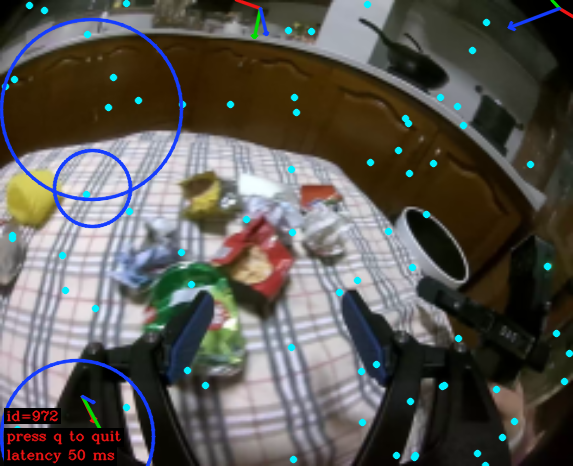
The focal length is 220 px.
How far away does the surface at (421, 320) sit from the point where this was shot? Approx. 22.9 centimeters
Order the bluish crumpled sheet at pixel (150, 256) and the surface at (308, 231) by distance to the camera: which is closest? The bluish crumpled sheet at pixel (150, 256)
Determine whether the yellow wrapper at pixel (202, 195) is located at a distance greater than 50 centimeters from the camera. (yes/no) No
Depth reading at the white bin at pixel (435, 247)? Approx. 43.5 centimeters
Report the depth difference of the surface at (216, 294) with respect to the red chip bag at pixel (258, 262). Approx. -3.9 centimeters
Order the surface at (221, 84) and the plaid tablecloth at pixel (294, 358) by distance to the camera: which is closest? The plaid tablecloth at pixel (294, 358)
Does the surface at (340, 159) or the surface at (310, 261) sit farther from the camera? The surface at (340, 159)
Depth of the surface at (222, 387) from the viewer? Approx. 13.8 centimeters
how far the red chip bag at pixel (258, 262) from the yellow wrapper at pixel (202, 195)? Approx. 9.8 centimeters
